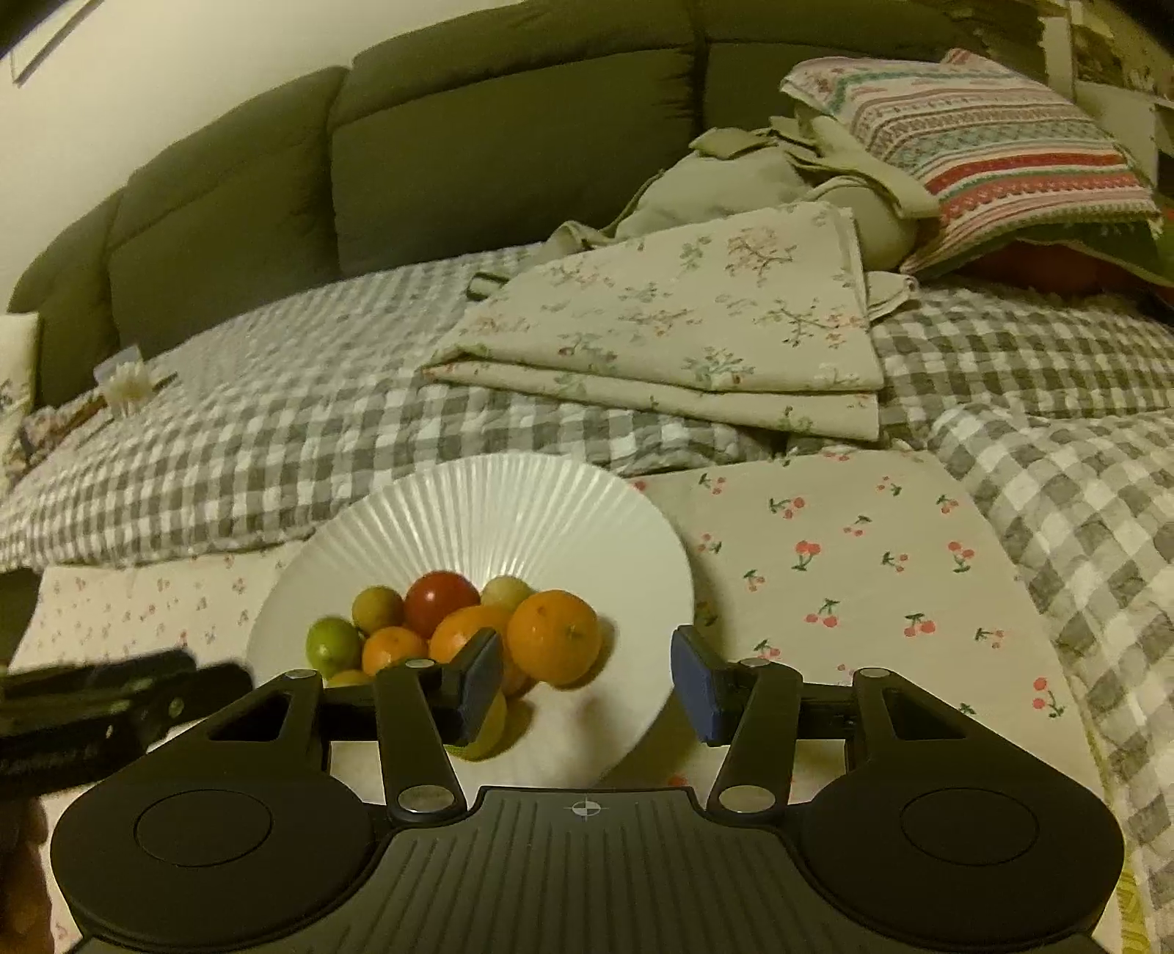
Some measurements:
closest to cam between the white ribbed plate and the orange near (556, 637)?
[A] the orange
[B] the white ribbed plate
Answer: [A] the orange
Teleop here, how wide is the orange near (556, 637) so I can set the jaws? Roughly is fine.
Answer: 4 cm
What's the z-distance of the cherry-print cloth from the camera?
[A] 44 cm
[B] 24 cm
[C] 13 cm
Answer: [B] 24 cm
